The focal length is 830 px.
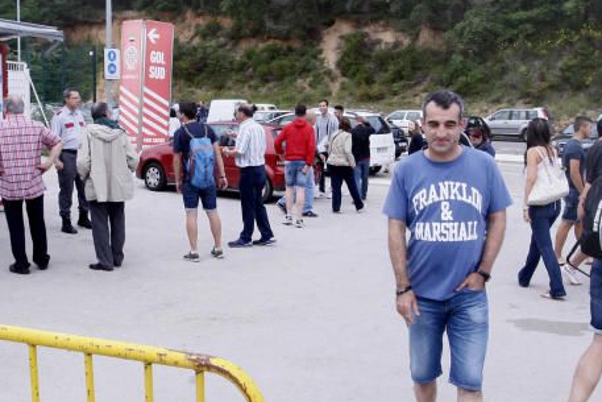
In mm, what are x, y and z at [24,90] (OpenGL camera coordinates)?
(-6829, 2738, -20230)

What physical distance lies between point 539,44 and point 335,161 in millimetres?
35391

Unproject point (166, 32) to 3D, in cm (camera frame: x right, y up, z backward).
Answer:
(-319, 401, -1950)

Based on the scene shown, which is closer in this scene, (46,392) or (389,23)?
(46,392)

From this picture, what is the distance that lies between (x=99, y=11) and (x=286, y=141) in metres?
57.6

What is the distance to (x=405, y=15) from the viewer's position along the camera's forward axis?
166 feet

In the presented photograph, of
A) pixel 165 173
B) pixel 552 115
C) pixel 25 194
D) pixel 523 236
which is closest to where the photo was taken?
pixel 25 194

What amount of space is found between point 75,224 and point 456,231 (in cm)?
910

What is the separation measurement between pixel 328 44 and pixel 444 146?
5136 centimetres

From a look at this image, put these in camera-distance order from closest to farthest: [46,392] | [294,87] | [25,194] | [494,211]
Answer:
[494,211], [46,392], [25,194], [294,87]

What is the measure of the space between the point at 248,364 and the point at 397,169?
2.38 m

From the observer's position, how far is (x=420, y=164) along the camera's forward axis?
157 inches

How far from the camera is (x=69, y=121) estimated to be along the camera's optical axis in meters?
11.1

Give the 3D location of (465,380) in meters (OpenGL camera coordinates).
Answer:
(0.77, -0.84, -3.94)

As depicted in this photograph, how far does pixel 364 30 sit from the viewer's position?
174 feet

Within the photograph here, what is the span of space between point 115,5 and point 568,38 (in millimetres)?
36571

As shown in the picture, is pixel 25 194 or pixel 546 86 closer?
pixel 25 194

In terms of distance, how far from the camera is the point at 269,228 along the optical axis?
10534 millimetres

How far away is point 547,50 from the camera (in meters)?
45.0

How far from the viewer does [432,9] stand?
160 ft

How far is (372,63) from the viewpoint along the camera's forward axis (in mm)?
50596

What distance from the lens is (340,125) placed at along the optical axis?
43.4 feet

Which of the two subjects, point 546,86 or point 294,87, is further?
point 294,87
